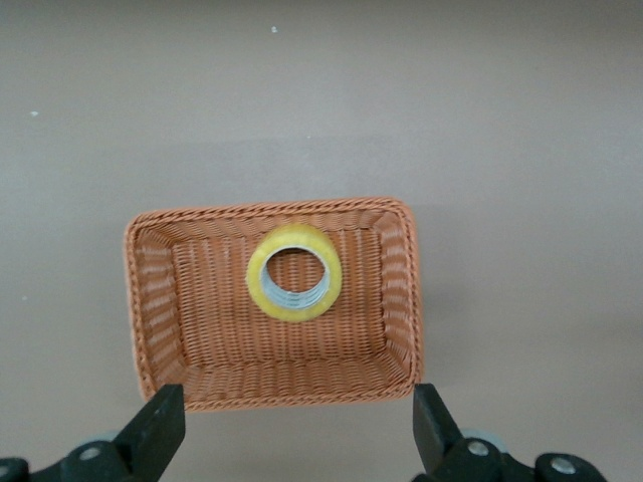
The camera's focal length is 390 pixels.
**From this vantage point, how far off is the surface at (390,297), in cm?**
approx. 47.2 cm

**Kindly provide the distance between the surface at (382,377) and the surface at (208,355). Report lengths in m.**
approx. 0.219 m

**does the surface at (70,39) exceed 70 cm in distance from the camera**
no

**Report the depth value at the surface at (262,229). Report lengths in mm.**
approx. 472 mm

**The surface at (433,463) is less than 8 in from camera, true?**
yes

